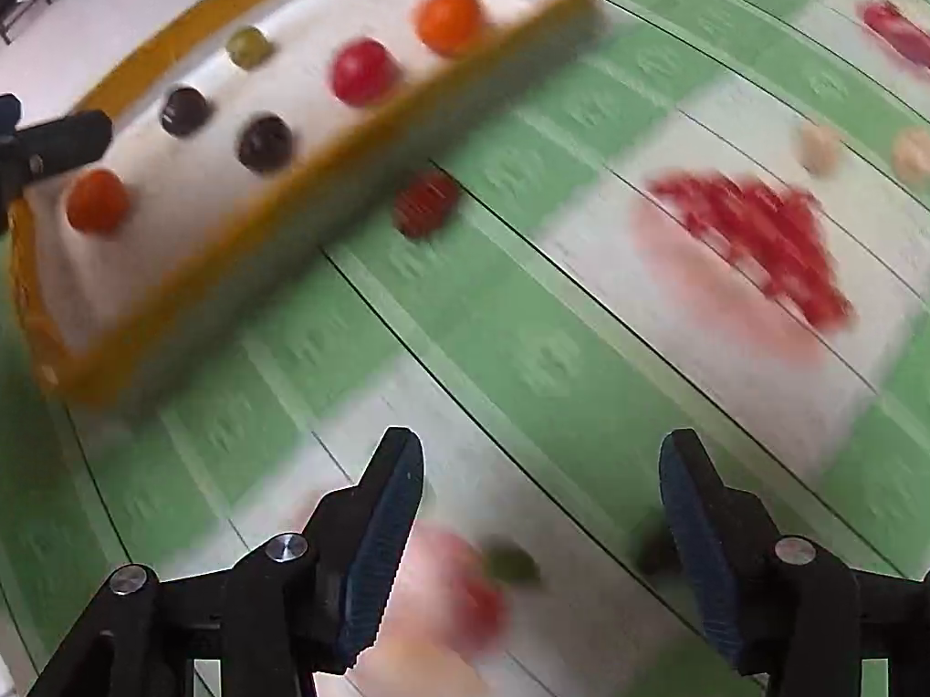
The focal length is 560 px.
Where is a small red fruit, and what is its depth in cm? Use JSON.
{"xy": [427, 205], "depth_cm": 20.8}
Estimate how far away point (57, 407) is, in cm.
18.5
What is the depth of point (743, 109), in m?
0.237
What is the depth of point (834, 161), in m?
0.212
